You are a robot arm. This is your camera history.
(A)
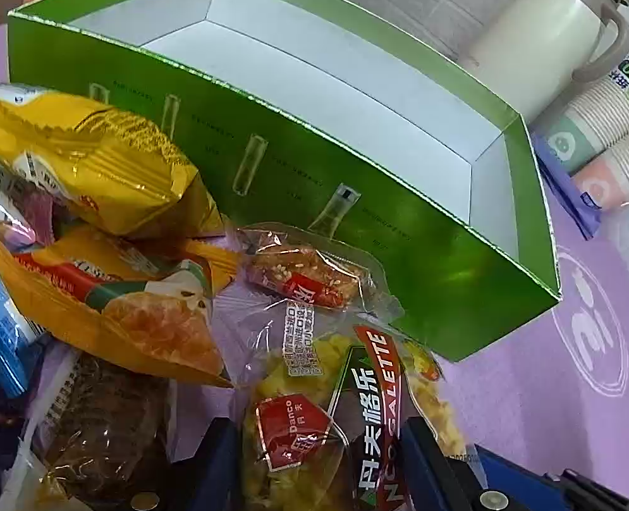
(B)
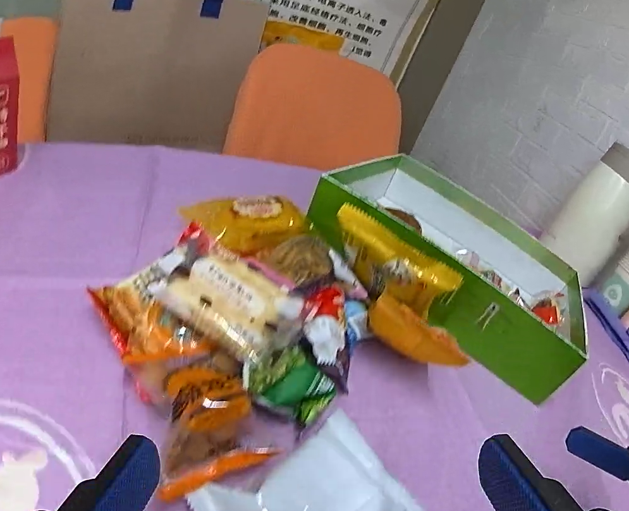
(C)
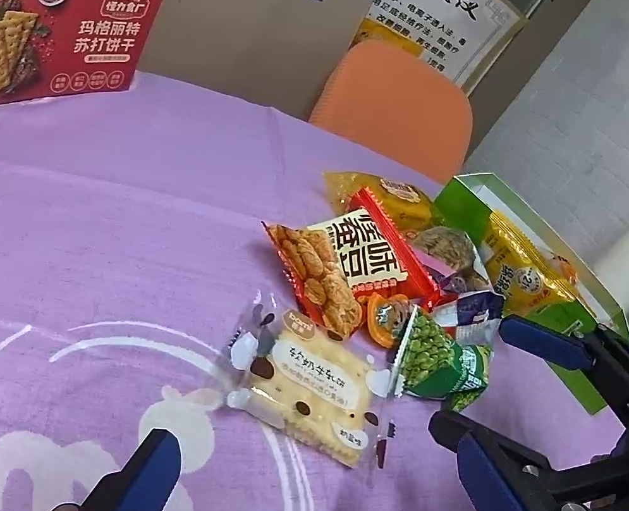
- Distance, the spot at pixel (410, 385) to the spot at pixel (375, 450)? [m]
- 0.044 meters.
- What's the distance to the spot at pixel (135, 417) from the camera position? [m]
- 0.130 meters.
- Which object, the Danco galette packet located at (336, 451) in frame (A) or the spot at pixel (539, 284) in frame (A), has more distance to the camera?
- The spot at pixel (539, 284) in frame (A).
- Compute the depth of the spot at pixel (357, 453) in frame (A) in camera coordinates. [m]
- 0.099 meters.
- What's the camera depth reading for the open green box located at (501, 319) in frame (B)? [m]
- 0.287 meters.
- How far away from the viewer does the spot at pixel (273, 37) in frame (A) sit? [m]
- 0.287 meters.
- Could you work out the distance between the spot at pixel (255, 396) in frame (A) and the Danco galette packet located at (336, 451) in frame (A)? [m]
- 0.028 meters.
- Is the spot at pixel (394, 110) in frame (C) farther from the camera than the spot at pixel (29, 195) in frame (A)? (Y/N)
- Y.
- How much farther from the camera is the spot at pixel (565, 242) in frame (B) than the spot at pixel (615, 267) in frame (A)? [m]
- 0.167 meters.
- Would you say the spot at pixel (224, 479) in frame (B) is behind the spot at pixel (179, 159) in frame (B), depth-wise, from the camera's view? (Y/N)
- N.
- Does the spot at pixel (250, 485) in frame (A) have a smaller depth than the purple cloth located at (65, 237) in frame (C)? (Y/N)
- Y.
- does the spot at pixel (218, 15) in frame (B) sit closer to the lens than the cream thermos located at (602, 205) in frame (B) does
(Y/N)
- N.
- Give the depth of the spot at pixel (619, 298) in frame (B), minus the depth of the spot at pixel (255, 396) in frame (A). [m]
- 0.374 meters.
